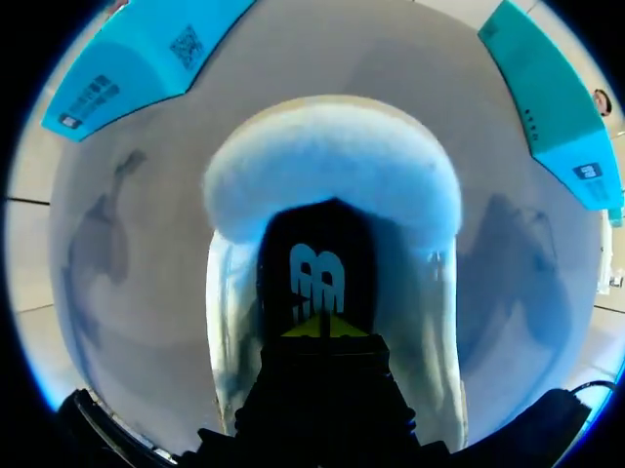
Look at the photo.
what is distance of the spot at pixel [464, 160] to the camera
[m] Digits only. 0.142
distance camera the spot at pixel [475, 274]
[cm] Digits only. 14.1
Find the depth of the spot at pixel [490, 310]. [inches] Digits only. 5.6
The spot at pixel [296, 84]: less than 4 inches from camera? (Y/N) N
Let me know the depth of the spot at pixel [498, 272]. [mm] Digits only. 142
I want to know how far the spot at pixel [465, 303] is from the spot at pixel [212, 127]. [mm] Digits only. 263
